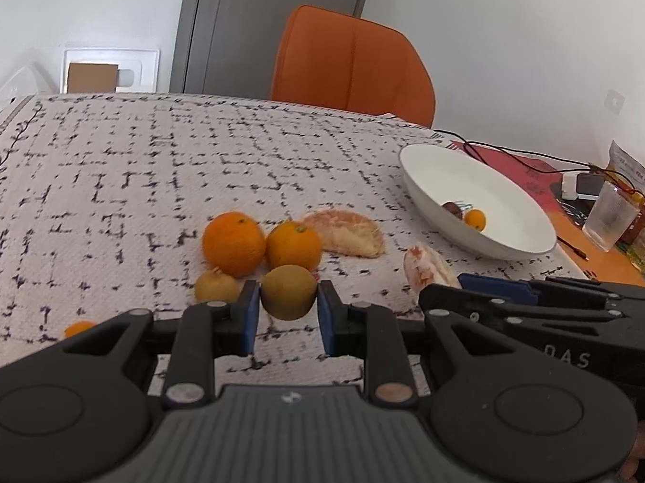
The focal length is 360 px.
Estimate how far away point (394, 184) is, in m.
0.393
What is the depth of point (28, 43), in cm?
118.7
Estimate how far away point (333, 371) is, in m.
0.183
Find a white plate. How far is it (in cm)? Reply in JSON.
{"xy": [438, 176], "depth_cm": 41.4}
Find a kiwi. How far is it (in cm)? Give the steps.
Pixel: (289, 287)
Edge pixels: (289, 264), (289, 320)
Size in the image = 320 - 264 = 56 px
True size ≈ 2.4 cm
Distance = focal length × true size / size in the image = 360 × 2.4 / 56 = 15.4 cm
